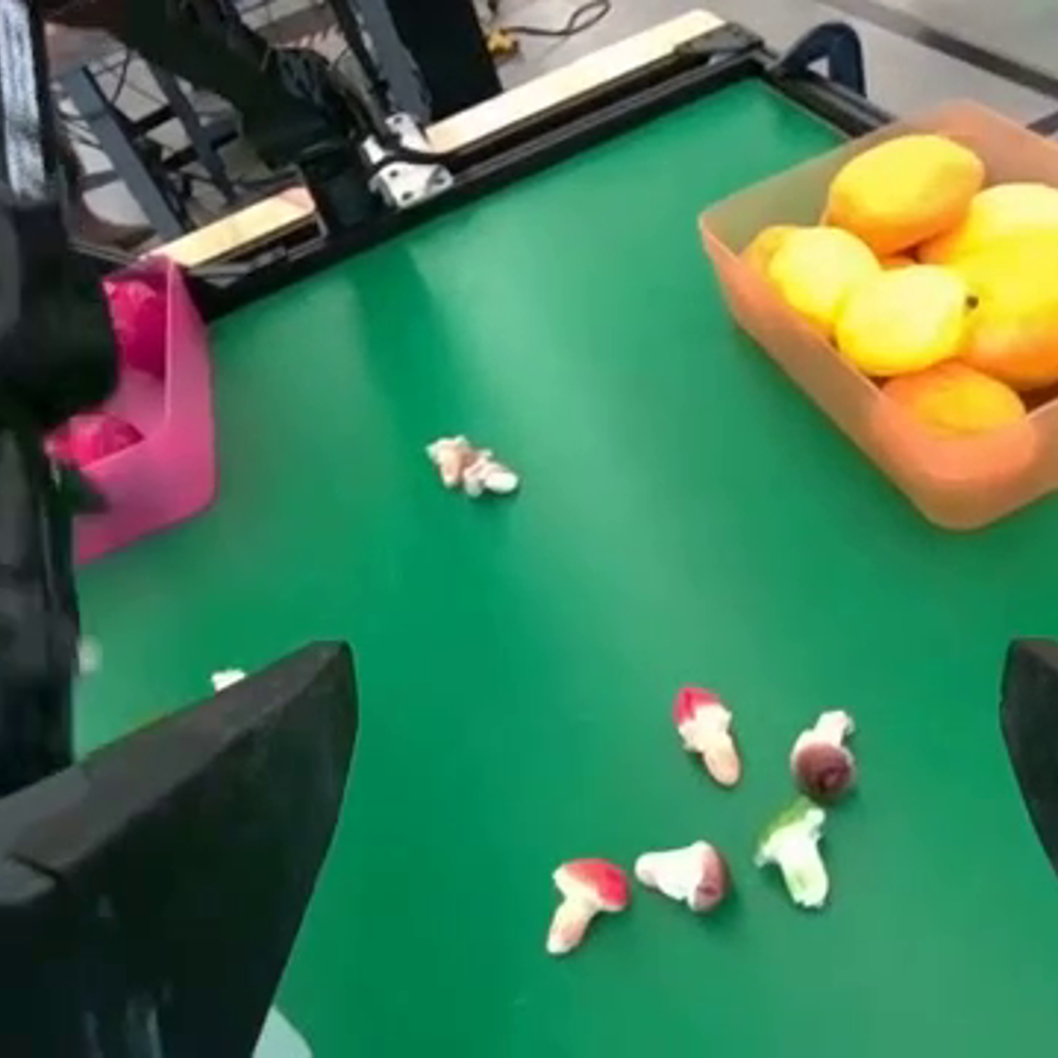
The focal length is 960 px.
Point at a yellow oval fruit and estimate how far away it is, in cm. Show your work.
Location: (900, 192)
Endpoints: (879, 144), (925, 236)
Size in the image = sqrt((925 - 879)^2 + (236 - 144)^2) = 103 px
True size: about 5.7 cm
Distance from the camera = focal length * true size / size in the image = 960 * 5.7 / 103 = 53.1 cm
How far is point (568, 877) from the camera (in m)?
0.37
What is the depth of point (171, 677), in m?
0.53
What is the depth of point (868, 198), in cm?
50.4
